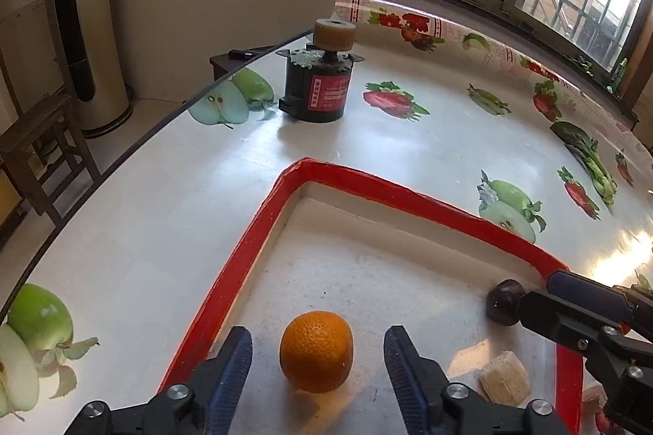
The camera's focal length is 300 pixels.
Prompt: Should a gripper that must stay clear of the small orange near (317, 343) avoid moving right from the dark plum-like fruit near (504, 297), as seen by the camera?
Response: no

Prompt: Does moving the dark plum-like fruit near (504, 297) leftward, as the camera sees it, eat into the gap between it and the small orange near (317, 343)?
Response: yes

